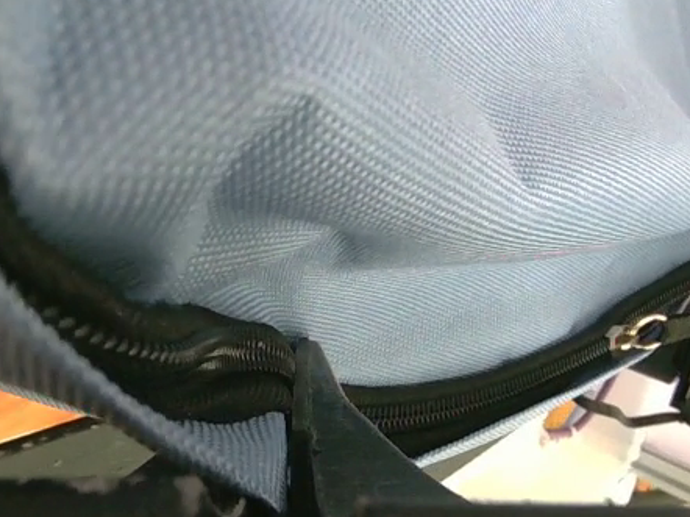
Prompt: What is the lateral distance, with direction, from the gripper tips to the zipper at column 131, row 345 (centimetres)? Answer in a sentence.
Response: It's 1.8 centimetres to the left.

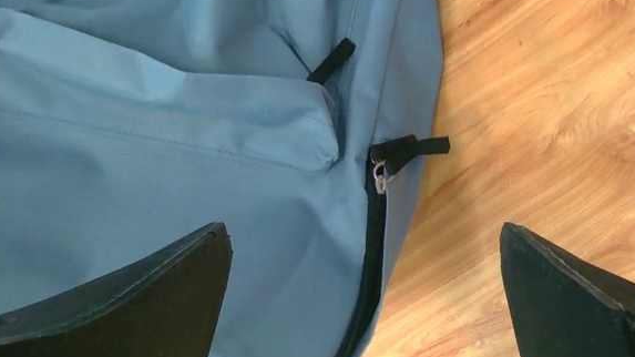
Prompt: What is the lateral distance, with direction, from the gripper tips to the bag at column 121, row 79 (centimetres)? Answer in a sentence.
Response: It's 12.8 centimetres to the left.

